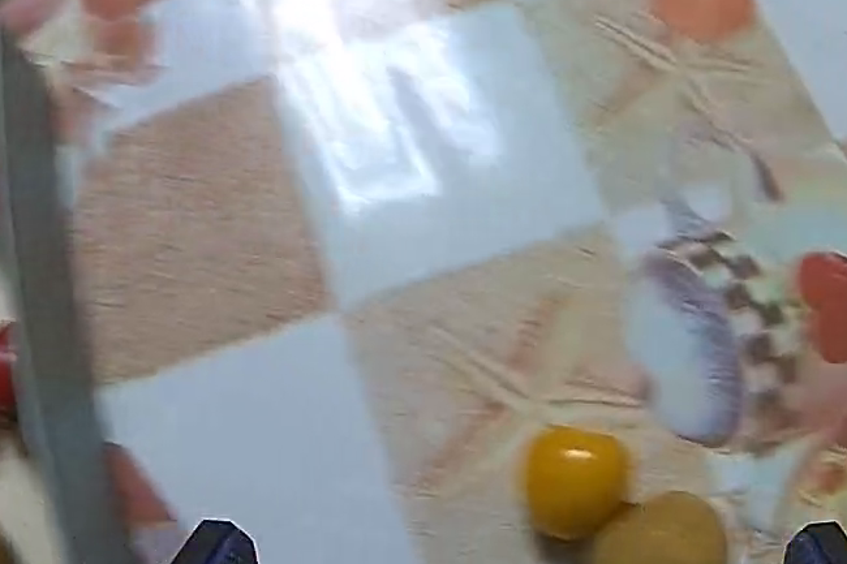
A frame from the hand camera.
After turning the picture upside down, would the yellow cherry tomato located at (572,469) end up nearer the top edge than the tan round fruit located at (658,563)?

no

Sliding a ruler held flat across the picture from its top edge downward, which of the yellow cherry tomato located at (572,469) or the tan round fruit located at (658,563) does the ruler reach first?

the yellow cherry tomato

